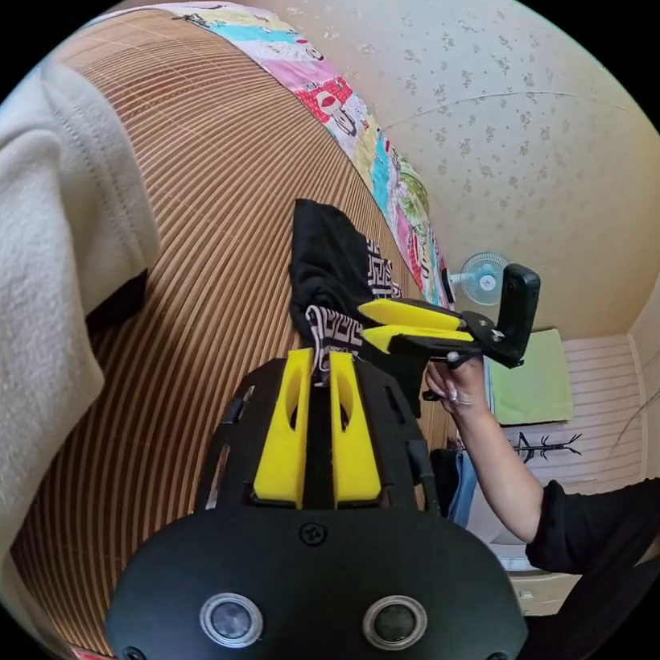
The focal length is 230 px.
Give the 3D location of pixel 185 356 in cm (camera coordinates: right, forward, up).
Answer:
(-9.2, 12.7, -1.5)

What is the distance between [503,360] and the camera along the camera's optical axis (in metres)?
0.20

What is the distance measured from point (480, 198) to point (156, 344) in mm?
1397

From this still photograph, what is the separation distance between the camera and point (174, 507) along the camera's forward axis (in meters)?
0.09

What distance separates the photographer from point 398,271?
542 mm

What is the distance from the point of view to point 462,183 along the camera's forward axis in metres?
0.90

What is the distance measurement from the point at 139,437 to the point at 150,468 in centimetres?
2.0

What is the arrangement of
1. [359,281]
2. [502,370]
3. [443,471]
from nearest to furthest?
[359,281] < [443,471] < [502,370]

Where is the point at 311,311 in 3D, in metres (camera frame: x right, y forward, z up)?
(-0.017, 0.216, 0.018)

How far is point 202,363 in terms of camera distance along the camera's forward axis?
136 mm

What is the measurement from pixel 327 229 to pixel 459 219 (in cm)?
120.5

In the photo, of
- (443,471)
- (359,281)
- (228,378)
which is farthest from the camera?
(443,471)

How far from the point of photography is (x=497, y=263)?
1.03 m

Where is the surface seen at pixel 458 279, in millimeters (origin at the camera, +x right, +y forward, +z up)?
(763, 1233, 315)

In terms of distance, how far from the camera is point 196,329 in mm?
137

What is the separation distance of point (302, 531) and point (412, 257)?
2.637 feet

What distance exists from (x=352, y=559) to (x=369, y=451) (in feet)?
0.12

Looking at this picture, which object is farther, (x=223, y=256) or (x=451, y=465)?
(x=451, y=465)

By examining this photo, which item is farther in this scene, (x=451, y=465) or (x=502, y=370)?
(x=502, y=370)

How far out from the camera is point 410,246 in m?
0.75

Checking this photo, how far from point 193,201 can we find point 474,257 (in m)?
1.35

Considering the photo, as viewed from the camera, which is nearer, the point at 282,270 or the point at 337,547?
the point at 337,547

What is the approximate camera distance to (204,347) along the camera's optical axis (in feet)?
0.46
